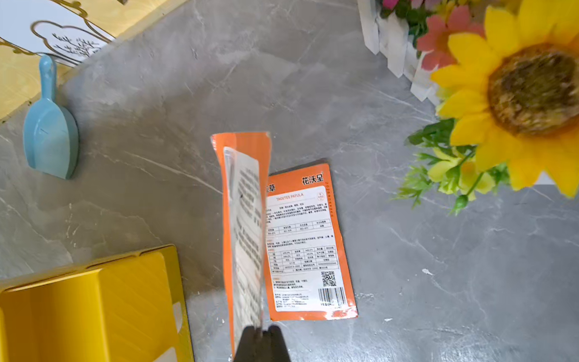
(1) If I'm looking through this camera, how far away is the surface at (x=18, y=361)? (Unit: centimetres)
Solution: Depth: 23.7 centimetres.
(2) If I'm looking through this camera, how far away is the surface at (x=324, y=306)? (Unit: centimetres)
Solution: Depth: 35.7 centimetres.
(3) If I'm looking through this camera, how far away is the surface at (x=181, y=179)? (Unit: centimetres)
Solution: Depth: 42.4 centimetres.
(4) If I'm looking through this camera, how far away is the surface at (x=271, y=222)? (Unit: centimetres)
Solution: Depth: 37.8 centimetres.
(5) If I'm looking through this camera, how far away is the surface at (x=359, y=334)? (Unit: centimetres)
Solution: Depth: 35.2 centimetres.
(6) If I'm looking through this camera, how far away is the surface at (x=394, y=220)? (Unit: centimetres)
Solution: Depth: 34.1 centimetres.
